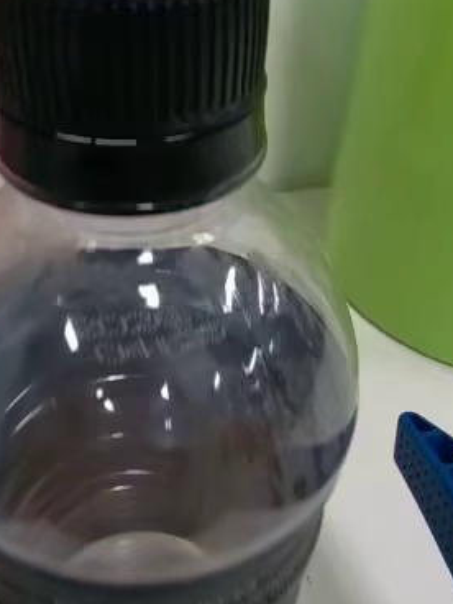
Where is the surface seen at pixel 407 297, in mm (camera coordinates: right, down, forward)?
(73, -2, 269)

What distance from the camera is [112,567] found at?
88mm

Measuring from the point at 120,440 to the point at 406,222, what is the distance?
192 mm

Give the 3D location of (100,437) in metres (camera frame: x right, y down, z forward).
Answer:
(-0.016, 0.018, 0.084)

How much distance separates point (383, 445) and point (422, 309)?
0.188 ft

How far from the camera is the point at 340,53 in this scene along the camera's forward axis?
0.312 metres

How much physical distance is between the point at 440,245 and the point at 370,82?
0.217ft

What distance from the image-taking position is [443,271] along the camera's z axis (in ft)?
0.822

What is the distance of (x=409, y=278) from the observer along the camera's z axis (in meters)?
0.263

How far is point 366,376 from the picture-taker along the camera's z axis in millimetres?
273

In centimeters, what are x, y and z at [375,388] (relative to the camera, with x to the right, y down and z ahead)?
(5.9, 3.4, 26.8)

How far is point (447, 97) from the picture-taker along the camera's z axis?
21.3cm

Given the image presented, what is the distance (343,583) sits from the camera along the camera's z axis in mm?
207

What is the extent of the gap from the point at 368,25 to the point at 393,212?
0.071 meters

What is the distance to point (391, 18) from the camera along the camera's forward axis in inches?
8.72

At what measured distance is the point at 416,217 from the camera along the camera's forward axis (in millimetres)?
246
